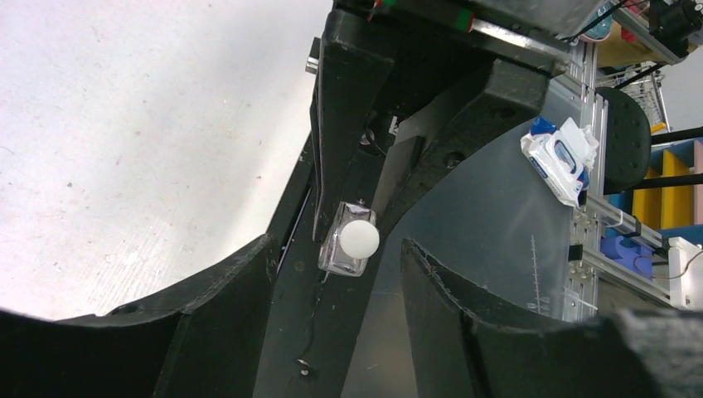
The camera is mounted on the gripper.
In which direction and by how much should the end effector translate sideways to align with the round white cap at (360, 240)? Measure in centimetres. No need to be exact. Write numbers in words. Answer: Right one centimetre
